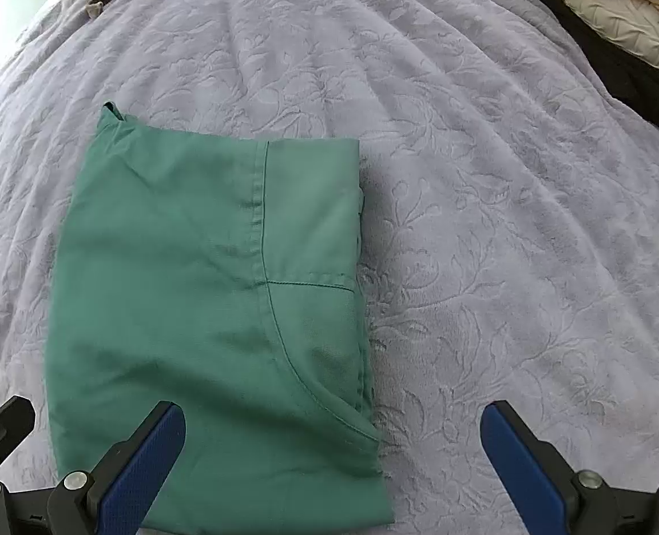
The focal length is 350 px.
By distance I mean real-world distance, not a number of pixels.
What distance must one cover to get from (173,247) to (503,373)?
0.245 meters

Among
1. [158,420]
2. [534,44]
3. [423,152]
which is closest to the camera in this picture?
[158,420]

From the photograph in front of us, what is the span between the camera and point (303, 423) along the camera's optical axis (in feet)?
0.634

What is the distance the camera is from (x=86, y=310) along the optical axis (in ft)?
0.704

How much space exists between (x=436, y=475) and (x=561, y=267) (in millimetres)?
181

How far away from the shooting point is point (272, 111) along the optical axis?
0.968 ft

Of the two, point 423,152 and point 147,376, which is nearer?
point 147,376

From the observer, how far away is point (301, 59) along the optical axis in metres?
0.311

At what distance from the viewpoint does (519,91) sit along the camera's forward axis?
0.287 metres

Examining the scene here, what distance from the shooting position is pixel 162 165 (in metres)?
0.246

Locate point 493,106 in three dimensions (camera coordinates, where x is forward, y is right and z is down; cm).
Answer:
(28.2, 15.4, -15.7)

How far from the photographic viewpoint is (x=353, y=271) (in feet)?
0.747

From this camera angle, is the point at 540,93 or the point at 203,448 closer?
the point at 203,448

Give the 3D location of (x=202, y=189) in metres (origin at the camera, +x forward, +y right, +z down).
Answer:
(0.243, -0.093, -0.059)

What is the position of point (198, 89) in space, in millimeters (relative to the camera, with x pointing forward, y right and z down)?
(315, -135, -189)

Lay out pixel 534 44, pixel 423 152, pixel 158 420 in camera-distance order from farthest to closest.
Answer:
pixel 534 44, pixel 423 152, pixel 158 420

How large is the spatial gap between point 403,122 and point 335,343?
194 millimetres

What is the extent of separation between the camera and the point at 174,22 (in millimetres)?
380

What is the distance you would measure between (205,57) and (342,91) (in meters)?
0.174

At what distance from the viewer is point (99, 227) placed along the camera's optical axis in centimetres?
23.3

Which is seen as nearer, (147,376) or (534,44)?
(147,376)

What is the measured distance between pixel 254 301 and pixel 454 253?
140 mm

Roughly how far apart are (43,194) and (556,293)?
0.505 metres
